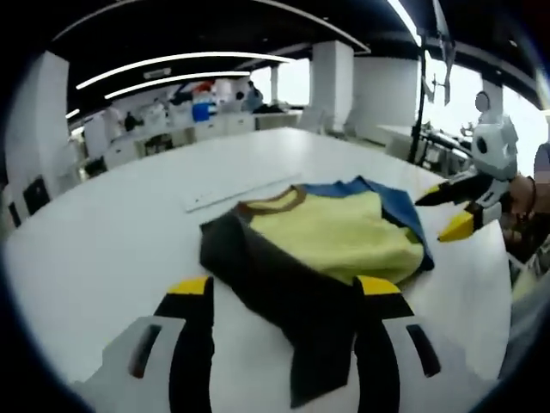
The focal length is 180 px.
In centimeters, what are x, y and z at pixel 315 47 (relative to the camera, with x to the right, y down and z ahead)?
(84.0, -384.6, 327.8)

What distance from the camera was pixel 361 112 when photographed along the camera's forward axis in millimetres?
4196

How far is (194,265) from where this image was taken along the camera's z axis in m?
0.20

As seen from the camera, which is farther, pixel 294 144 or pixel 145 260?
pixel 294 144

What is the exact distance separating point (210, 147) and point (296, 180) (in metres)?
0.46

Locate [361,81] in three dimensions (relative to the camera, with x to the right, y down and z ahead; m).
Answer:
(2.146, -3.273, 3.808)

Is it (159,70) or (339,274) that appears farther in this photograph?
(159,70)

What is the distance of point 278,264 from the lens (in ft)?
0.47

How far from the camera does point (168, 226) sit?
0.26m

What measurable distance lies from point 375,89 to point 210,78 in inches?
203.43

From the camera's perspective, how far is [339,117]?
3850 mm

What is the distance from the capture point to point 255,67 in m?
5.18

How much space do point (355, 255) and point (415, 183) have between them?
431mm

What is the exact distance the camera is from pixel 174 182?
0.41m

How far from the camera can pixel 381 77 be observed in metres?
3.37

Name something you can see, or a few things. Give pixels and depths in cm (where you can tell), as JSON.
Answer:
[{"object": "garment", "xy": [332, 237]}, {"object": "long white strip", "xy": [232, 191], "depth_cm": 36.4}, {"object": "white table", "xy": [94, 232]}]

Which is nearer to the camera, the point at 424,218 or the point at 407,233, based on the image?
the point at 407,233

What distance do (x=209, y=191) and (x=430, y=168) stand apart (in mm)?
2439
